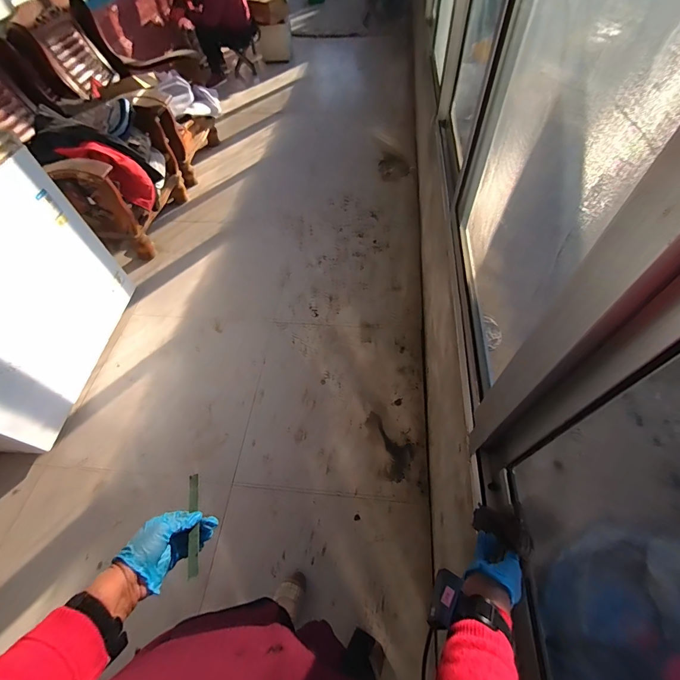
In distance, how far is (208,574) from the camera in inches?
44.32

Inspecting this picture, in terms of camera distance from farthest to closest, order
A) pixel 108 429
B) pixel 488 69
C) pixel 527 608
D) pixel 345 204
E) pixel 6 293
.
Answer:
pixel 345 204
pixel 108 429
pixel 6 293
pixel 488 69
pixel 527 608

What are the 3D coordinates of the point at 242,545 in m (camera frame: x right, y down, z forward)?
(-0.339, 0.713, 1.175)

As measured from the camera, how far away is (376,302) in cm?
170.4

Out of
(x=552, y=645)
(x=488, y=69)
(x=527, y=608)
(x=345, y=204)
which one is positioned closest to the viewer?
(x=527, y=608)

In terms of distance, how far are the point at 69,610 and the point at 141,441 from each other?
1.17 meters

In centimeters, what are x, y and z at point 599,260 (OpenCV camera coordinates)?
(28.8, -8.8, 37.5)

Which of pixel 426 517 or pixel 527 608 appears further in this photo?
pixel 426 517

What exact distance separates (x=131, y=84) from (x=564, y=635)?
130.82 inches

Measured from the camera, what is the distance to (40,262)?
4.387 ft

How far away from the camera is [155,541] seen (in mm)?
447

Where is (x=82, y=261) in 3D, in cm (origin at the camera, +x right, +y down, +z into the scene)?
(-115.2, -35.3, 151.0)

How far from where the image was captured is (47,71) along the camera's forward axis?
1838mm

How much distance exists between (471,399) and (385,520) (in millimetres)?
662

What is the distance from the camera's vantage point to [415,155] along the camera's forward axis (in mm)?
2349

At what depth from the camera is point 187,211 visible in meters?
2.17

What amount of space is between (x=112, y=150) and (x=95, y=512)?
166.5cm

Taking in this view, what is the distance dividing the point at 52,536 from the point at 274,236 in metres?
1.69

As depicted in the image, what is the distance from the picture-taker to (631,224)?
32.5 cm

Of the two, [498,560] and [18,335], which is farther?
[18,335]

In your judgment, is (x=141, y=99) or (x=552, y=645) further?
(x=141, y=99)

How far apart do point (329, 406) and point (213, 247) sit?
1.21 metres

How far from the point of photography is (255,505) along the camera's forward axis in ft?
4.08
